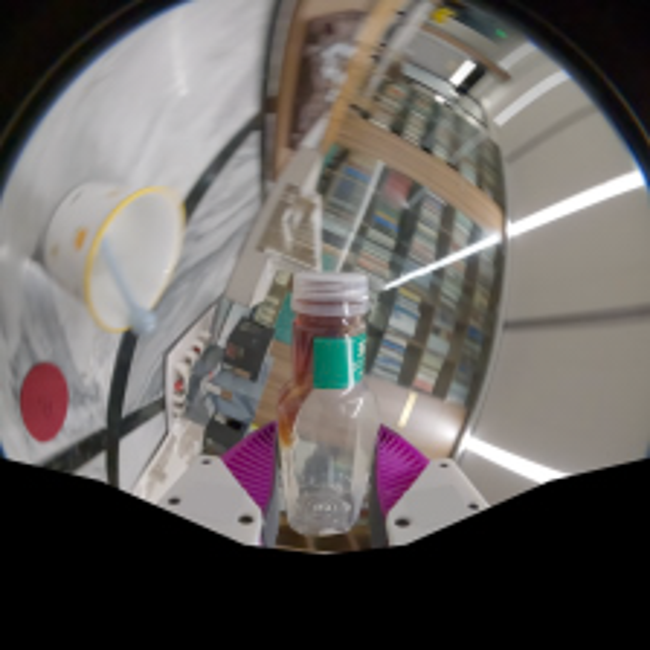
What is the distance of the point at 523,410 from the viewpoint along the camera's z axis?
1953 mm

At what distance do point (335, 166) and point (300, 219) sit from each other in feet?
6.937

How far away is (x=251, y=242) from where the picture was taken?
69.0cm

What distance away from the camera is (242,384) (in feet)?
1.836

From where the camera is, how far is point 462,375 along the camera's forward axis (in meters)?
2.533

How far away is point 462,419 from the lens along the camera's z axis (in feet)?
8.346

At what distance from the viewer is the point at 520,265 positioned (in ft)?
8.157

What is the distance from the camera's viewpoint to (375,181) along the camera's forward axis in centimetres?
240.6

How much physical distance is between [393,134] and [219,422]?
136.89 inches

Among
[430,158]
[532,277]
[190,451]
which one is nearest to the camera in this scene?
[190,451]

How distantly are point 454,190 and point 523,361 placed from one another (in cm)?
227.3

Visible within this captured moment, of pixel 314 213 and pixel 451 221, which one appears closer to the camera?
pixel 314 213

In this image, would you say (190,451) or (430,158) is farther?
(430,158)

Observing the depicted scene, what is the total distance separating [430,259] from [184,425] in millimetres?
2611

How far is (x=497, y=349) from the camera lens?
257.0cm

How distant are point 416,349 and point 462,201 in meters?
2.055

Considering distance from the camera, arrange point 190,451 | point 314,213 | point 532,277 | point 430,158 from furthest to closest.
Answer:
1. point 430,158
2. point 532,277
3. point 190,451
4. point 314,213

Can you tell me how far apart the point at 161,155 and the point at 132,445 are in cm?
46.7

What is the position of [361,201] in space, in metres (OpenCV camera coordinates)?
(0.367, -1.250, 2.362)

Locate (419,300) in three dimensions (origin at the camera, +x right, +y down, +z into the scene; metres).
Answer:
(0.948, -0.242, 2.434)

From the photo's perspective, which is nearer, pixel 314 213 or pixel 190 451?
pixel 314 213

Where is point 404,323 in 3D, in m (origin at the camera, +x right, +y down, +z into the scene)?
(0.773, -0.008, 2.391)

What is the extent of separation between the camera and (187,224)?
1.048ft
